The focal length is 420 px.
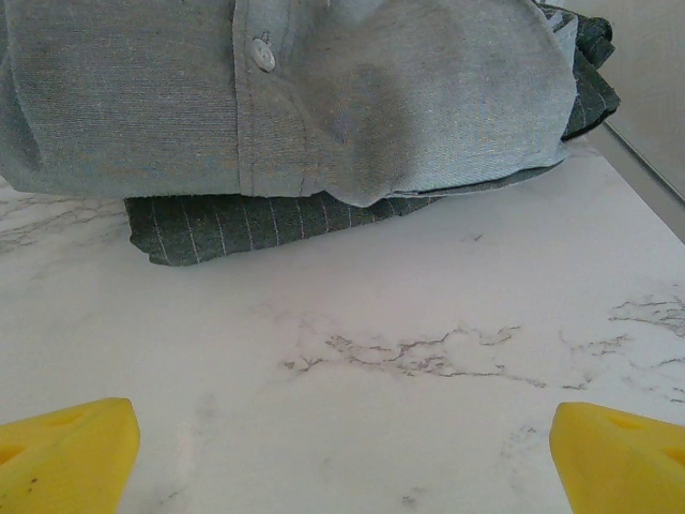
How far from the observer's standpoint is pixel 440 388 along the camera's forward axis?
0.158m

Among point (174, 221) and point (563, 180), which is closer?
point (174, 221)

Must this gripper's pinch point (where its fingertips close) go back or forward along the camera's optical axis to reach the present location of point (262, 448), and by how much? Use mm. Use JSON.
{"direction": "forward", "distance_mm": 49}

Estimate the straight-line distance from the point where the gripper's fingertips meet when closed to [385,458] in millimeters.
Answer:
59

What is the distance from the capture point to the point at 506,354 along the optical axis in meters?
0.167

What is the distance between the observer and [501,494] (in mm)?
136

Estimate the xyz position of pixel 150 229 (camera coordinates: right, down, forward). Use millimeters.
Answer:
(-77, -12, 169)

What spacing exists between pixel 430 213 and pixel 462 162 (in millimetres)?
44

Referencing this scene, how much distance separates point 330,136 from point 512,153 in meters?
0.078

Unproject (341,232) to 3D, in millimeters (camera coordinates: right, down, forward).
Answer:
(0, -13, 205)

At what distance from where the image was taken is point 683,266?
0.200 m

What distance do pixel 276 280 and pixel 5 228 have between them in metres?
0.135

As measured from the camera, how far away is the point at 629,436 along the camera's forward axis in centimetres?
7.3

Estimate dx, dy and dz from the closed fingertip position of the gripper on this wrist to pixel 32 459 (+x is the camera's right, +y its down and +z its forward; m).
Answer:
(-0.049, -0.005, -0.028)

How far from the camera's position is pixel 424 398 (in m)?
0.155

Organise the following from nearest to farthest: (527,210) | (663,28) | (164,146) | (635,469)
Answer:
1. (635,469)
2. (164,146)
3. (527,210)
4. (663,28)

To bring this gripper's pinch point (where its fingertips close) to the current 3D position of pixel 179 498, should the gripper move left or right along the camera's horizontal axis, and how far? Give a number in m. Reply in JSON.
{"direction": "left", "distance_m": 0.052}

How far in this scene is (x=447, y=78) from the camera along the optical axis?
0.170 metres

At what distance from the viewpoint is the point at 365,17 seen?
207 millimetres

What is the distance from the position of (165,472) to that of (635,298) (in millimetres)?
203

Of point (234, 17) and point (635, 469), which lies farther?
point (234, 17)

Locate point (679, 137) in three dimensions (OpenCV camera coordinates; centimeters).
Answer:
(23.1, -8.4, 28.6)

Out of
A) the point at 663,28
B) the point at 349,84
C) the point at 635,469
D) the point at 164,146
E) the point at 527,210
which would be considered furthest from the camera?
the point at 663,28

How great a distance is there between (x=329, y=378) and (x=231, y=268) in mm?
68

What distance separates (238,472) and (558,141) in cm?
18.2

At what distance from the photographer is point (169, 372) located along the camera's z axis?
0.158 meters

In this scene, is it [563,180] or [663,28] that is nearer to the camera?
[563,180]
